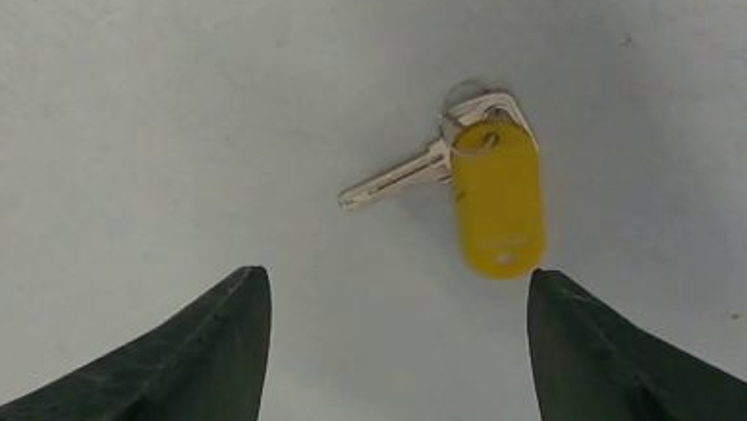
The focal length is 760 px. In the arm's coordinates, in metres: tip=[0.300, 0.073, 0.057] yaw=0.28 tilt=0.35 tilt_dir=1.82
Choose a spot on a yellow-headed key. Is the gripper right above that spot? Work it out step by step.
Yellow-headed key: pixel (495, 199)
Going straight down, the gripper lands at: (396, 156)
Gap right in the picture: about 0.026 m
Gap up in the picture: about -0.011 m
Picture right, in the arm's axes = (cos(yaw), sin(yaw)) = (cos(0.28), sin(0.28)) = (0.961, 0.276)
Picture up, in the arm's axes = (-sin(yaw), cos(yaw)) = (-0.276, 0.961)
Move = gap right * picture right + gap up * picture up = 0.026 * (0.961, 0.276) + (-0.011) * (-0.276, 0.961) = (0.028, -0.003) m
New position = tip + move = (0.300, 0.073) + (0.028, -0.003) = (0.328, 0.070) m
Distance to move = sqrt(0.028^2 + (-0.003)^2) = 0.028 m
Lined up (within 0.02 m)? 0.028 >= 0.02, so no
